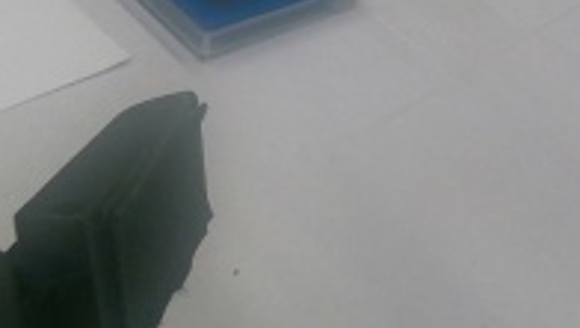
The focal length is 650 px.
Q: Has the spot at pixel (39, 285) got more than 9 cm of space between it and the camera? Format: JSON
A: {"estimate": false}
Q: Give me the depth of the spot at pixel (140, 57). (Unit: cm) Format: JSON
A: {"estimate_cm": 24.4}
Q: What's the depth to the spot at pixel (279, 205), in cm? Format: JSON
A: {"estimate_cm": 21.0}
